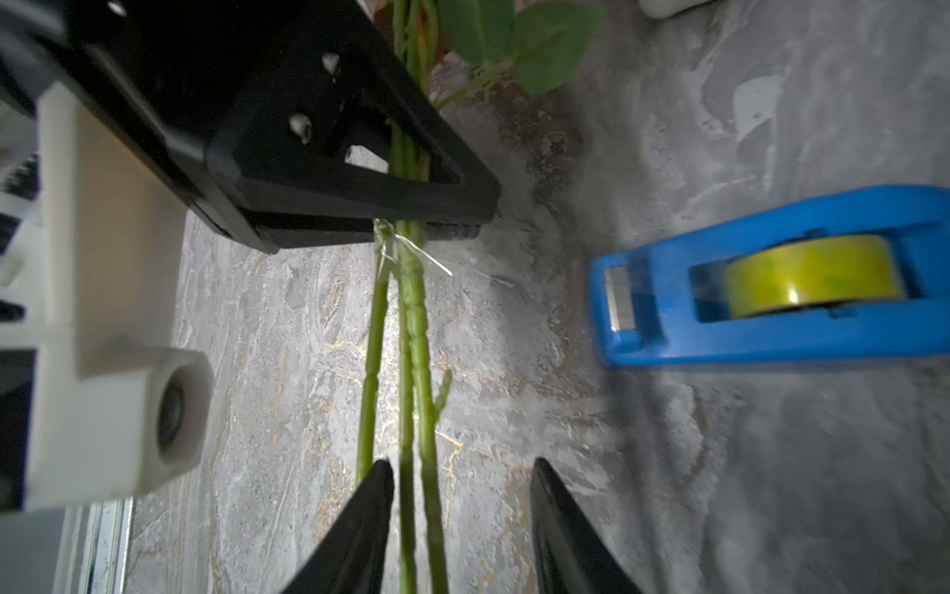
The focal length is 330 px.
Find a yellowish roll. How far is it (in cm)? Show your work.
Location: (823, 271)
Edge pixels: (809, 240), (817, 305)
Size in the image = sqrt((817 - 809)^2 + (305 - 240)^2) = 65 px
Physical size: about 1.9 cm
Distance from the camera = focal length * physical size / size in the image = 330 * 1.9 / 65 = 9.6 cm
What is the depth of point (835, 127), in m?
0.16
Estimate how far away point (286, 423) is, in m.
0.23
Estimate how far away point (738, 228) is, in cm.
13.2
